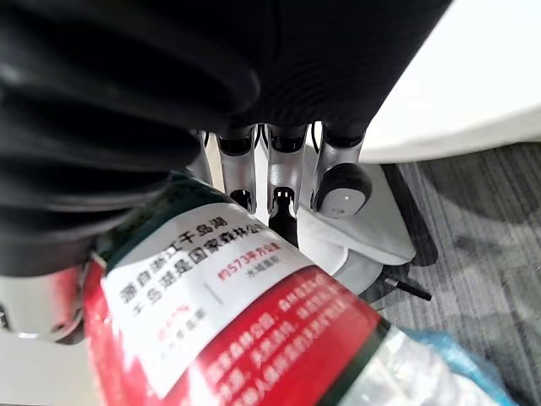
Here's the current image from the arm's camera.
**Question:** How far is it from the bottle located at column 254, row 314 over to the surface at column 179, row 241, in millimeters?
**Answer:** They're about 27 mm apart.

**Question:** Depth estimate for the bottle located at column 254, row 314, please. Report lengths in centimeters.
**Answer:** Close to 5.4 cm.

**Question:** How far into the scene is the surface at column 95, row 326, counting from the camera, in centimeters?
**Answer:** I'd estimate 6.5 cm.

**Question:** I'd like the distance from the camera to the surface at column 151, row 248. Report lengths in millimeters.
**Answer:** It's about 66 mm away.

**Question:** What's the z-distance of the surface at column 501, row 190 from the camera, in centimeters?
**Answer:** Estimated at 54.4 cm.

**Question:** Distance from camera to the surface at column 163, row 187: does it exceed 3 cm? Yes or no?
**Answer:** yes

